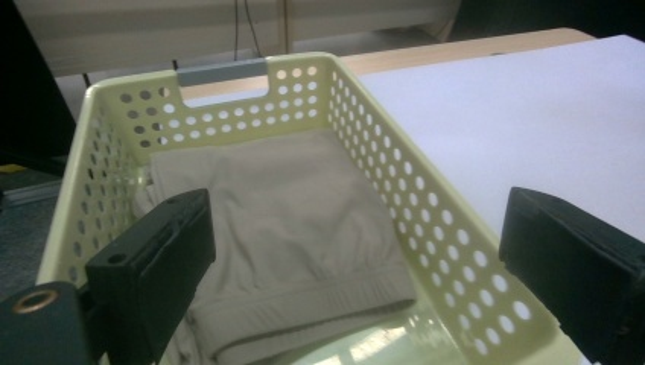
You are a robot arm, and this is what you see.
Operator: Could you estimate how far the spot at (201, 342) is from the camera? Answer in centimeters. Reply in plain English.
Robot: Maybe 19.4cm.
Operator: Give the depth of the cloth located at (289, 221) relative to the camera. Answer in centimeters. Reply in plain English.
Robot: The camera is 24.1cm from the cloth located at (289, 221).
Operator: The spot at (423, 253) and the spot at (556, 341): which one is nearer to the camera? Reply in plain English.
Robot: The nearer one is the spot at (556, 341).
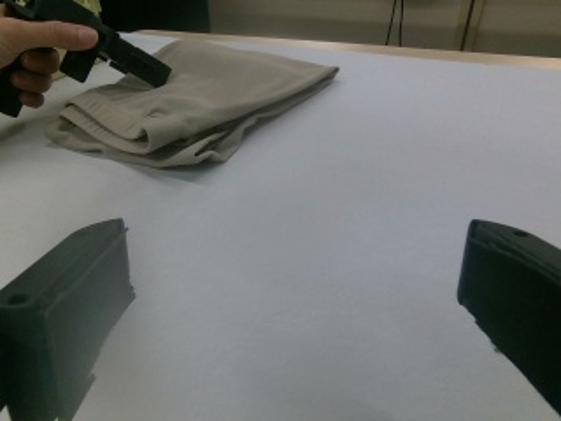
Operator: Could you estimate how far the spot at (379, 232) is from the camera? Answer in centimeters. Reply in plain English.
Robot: Maybe 19.8cm.
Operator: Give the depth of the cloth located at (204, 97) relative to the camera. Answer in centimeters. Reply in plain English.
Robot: The camera is 31.7cm from the cloth located at (204, 97).
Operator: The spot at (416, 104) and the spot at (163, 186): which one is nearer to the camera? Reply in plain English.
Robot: The nearer one is the spot at (163, 186).
